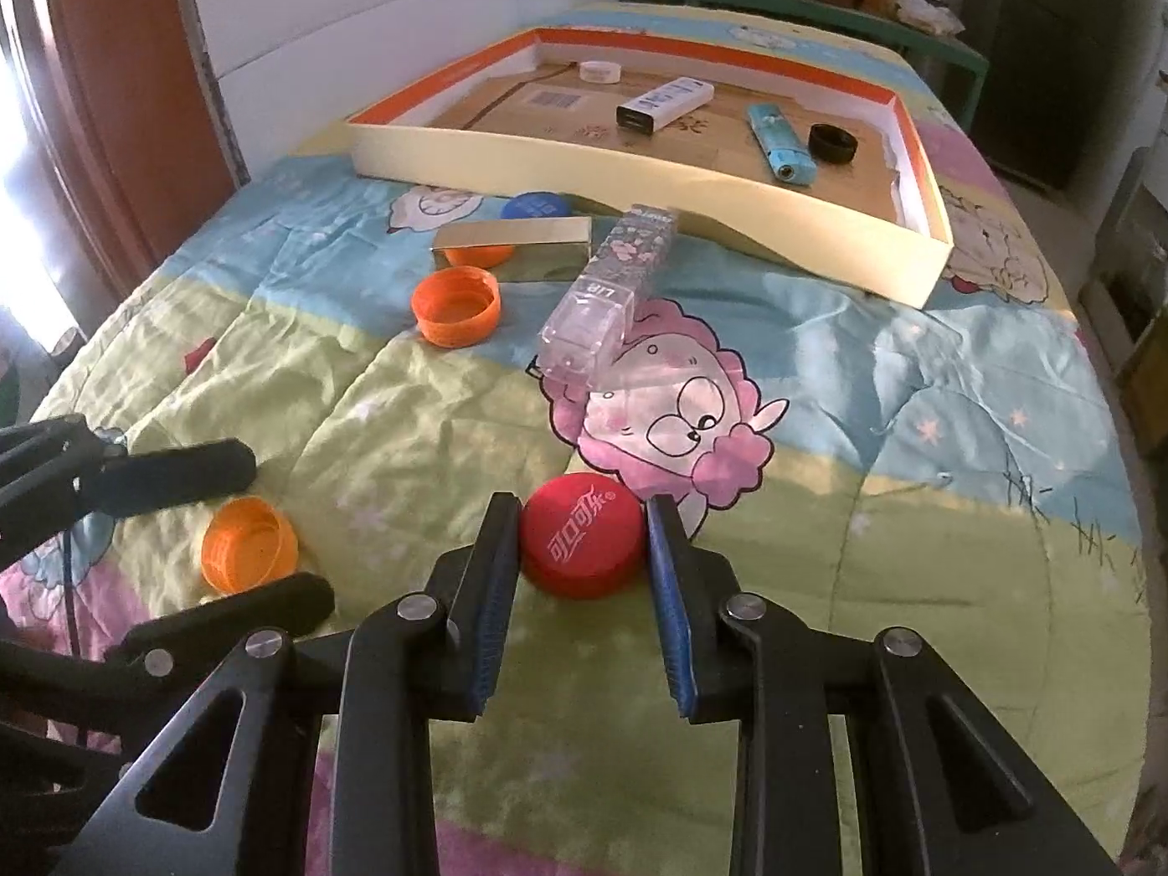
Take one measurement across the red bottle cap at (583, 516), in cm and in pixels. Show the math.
True size ≈ 3.1 cm
Edge pixels: (583, 471), (583, 600)
Size in pixels = 600 - 471 = 129 px
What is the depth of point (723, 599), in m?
0.082
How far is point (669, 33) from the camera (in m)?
0.489
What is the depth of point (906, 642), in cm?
6.3
